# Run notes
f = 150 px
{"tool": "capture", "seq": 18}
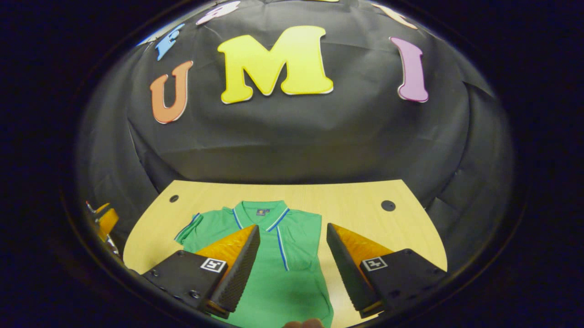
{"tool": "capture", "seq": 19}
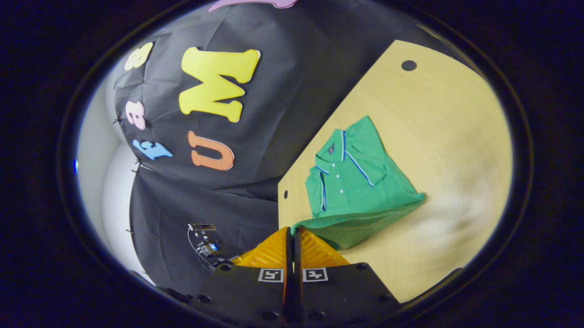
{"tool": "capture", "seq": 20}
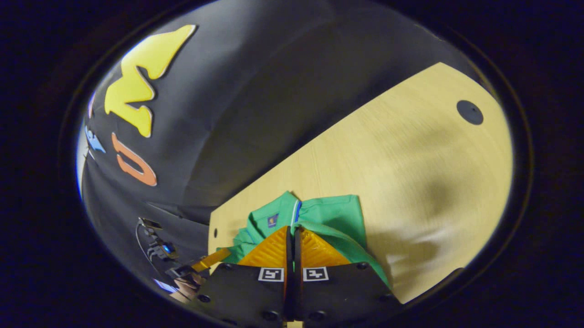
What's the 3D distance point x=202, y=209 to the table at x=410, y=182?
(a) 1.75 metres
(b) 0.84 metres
(b) 0.84 metres
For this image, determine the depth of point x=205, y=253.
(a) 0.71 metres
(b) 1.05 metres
(a) 0.71 metres
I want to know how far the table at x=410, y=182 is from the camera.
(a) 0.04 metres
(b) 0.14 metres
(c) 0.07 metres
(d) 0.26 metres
(b) 0.14 metres
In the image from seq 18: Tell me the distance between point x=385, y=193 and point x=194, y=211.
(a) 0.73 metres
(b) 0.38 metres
(a) 0.73 metres
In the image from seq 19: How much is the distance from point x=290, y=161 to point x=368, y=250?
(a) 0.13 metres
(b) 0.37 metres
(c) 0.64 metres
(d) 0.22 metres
(c) 0.64 metres
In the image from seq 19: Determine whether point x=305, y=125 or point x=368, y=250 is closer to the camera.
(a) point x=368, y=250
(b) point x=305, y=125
(a) point x=368, y=250
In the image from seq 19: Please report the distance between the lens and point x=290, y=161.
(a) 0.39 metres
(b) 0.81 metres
(b) 0.81 metres
